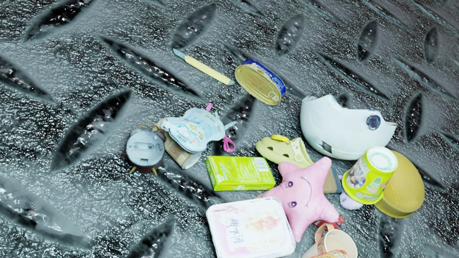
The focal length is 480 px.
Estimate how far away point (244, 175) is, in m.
1.132
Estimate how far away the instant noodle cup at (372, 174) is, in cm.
119.9
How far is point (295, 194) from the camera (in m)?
1.060
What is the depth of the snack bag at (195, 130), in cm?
109.4
